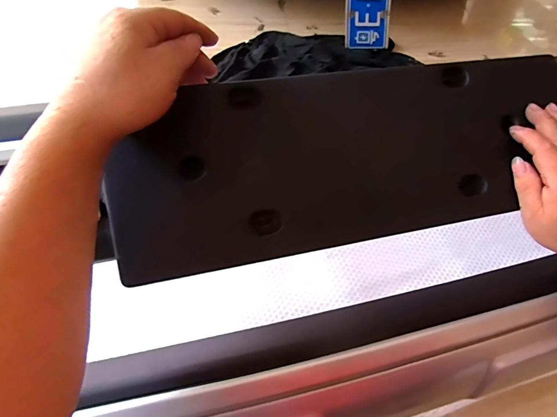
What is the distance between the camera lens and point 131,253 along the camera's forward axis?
307mm

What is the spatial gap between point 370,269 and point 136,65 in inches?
22.70

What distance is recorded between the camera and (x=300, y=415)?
0.304 metres

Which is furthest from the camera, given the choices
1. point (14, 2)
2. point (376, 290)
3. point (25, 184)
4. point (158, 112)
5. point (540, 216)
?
point (14, 2)

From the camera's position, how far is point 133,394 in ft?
0.990

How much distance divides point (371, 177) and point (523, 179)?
0.158 meters

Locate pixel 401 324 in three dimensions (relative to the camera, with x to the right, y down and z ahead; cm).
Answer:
(12.4, 11.6, 33.1)

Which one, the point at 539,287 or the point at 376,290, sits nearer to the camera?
the point at 539,287

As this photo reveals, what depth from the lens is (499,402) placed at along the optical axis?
551 millimetres

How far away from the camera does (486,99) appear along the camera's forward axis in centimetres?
34.3

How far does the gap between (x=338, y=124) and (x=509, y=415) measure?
1.924 feet

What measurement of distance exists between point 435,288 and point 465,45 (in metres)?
1.424

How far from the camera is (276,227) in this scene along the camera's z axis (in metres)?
0.314

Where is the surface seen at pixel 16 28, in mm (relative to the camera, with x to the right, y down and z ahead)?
(-1015, -708, 1455)

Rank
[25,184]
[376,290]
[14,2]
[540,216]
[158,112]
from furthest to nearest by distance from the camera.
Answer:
1. [14,2]
2. [376,290]
3. [540,216]
4. [158,112]
5. [25,184]

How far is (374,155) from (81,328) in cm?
28.5

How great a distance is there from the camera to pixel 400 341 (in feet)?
1.053

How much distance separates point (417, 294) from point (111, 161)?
1.037 feet

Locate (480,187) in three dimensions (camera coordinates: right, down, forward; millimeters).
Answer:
(210, -21, 333)

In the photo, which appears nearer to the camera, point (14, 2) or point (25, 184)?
point (25, 184)

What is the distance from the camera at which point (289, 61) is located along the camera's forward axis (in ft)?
3.750

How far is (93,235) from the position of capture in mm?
267
